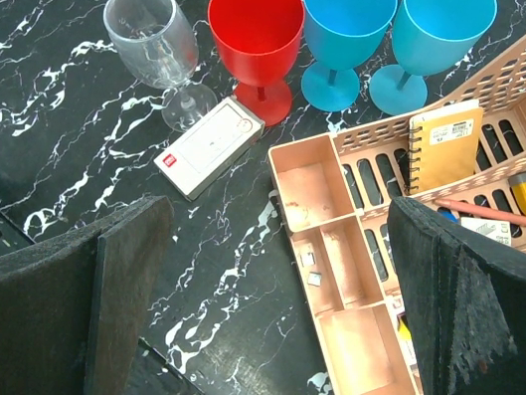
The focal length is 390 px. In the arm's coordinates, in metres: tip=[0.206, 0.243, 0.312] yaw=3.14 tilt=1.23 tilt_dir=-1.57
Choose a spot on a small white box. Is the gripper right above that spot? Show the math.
Small white box: at (193, 161)
Spot straight below the gripper: (286, 269)
Error right in the picture ≈ -0.100 m
Error up in the picture ≈ 0.110 m
Picture right, in the arm's axes = (cos(yaw), sin(yaw)) = (cos(3.14), sin(3.14)) = (-1.000, 0.002)
Picture up, in the arm's axes = (-sin(yaw), cos(yaw)) = (-0.002, -1.000)
Move = error right × picture right + error up × picture up = -0.100 × (-1.000, 0.002) + 0.110 × (-0.002, -1.000) = (0.100, -0.110) m
Target = tip + move = (0.206, 0.243) + (0.100, -0.110) = (0.306, 0.133) m
Distance to move = √(0.100² + (-0.110)²) = 0.149 m
Lined up (within 0.02 m)? 0.149 ≥ 0.02, so no
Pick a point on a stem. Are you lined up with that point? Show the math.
Stem: at (401, 82)
Spot straight below the gripper: (286, 269)
Error right in the picture ≈ 0.143 m
Error up in the picture ≈ 0.218 m
Picture right, in the arm's axes = (cos(yaw), sin(yaw)) = (cos(3.14), sin(3.14)) = (-1.000, 0.002)
Picture up, in the arm's axes = (-sin(yaw), cos(yaw)) = (-0.002, -1.000)
Move = error right × picture right + error up × picture up = 0.143 × (-1.000, 0.002) + 0.218 × (-0.002, -1.000) = (-0.143, -0.218) m
Target = tip + move = (0.206, 0.243) + (-0.143, -0.218) = (0.063, 0.025) m
Distance to move = √((-0.143)² + (-0.218)²) = 0.261 m
Lined up (within 0.02 m)? 0.261 ≥ 0.02, so no
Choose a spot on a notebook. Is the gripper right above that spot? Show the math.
Notebook: at (442, 133)
Spot straight below the gripper: (286, 269)
Error right in the picture ≈ 0.164 m
Error up in the picture ≈ 0.127 m
Picture right, in the arm's axes = (cos(yaw), sin(yaw)) = (cos(3.14), sin(3.14)) = (-1.000, 0.002)
Picture up, in the arm's axes = (-sin(yaw), cos(yaw)) = (-0.002, -1.000)
Move = error right × picture right + error up × picture up = 0.164 × (-1.000, 0.002) + 0.127 × (-0.002, -1.000) = (-0.164, -0.127) m
Target = tip + move = (0.206, 0.243) + (-0.164, -0.127) = (0.042, 0.116) m
Distance to move = √((-0.164)² + (-0.127)²) = 0.207 m
Lined up (within 0.02 m)? 0.207 ≥ 0.02, so no
